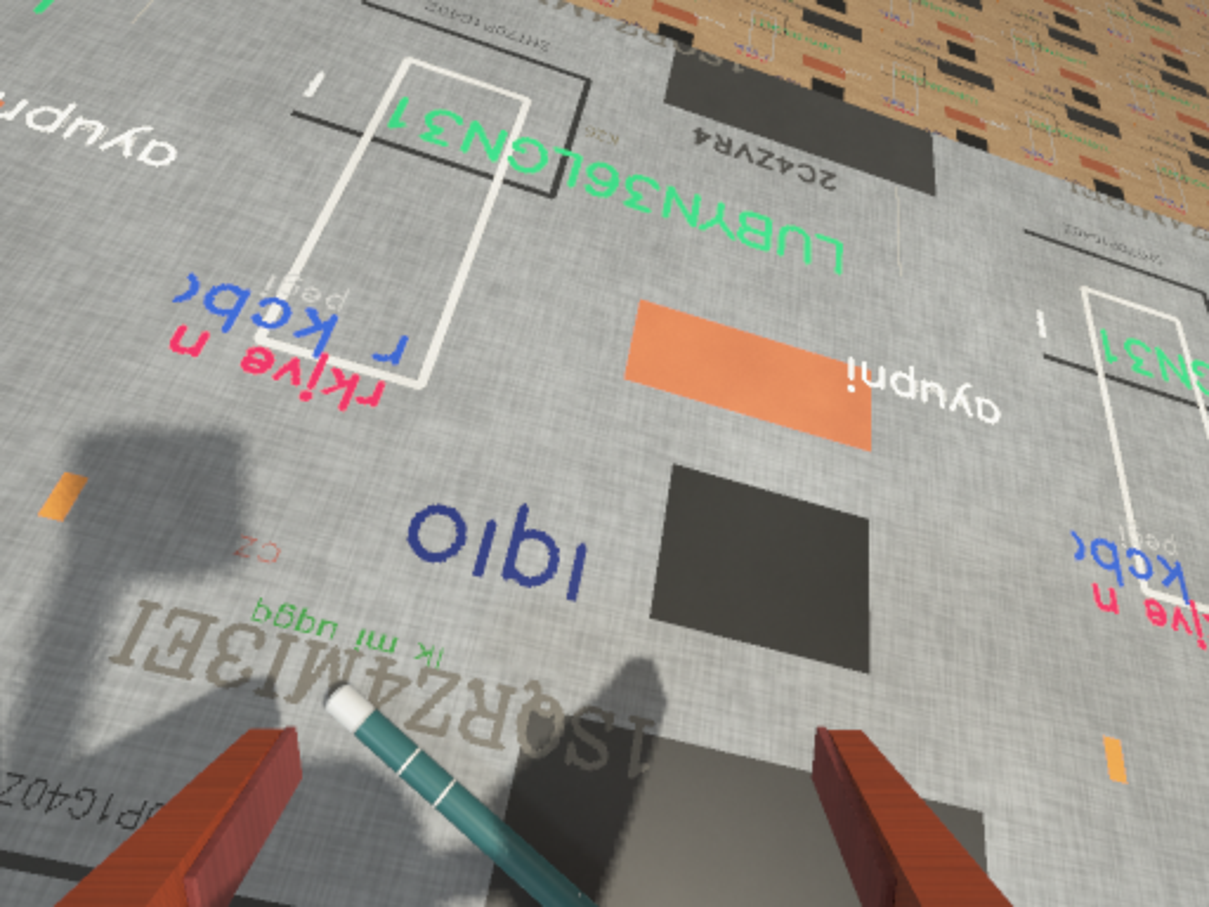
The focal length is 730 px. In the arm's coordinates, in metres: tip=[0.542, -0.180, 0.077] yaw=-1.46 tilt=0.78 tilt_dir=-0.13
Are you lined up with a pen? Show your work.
Pen: pixel (454, 801)
Spot straight below the gripper: (518, 772)
Offset right in the image ≈ -0.017 m
Offset up in the image ≈ -0.008 m
Image right, in the arm's axes = (cos(yaw), sin(yaw)) = (cos(-1.46), sin(-1.46)) = (0.111, -0.994)
Image up, in the arm's axes = (-sin(yaw), cos(yaw)) = (0.994, 0.111)
Move = offset right · image right + offset up · image up = -0.017 · (0.111, -0.994) + (-0.008) · (0.994, 0.111) = (-0.010, 0.016) m
New position = tip + move = (0.542, -0.180) + (-0.010, 0.016) = (0.532, -0.164) m
Distance to move = √((-0.010)² + 0.016²) = 0.019 m
Lined up (within 0.02 m)? 0.019 < 0.02, so yes
